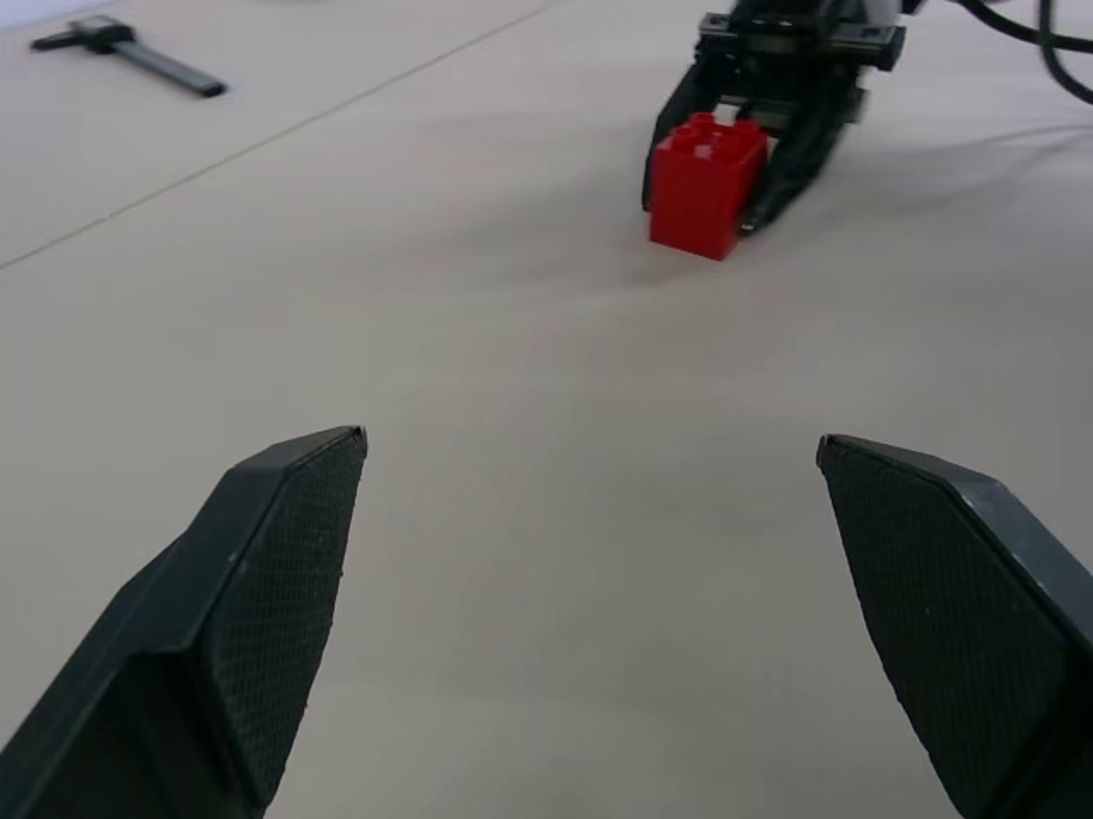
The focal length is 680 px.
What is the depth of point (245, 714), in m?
0.06
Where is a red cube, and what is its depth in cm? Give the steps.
Pixel: (706, 162)
Endpoints: (681, 249), (719, 123)
Size in the image = √((719 − 681)² + (249 − 123)²) = 132 px
Physical size ≈ 4.8 cm
Depth = focal length × physical size ÷ size in the image = 680 × 4.8 ÷ 132 = 24.7 cm
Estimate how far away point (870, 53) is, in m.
0.27
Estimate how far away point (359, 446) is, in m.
0.10
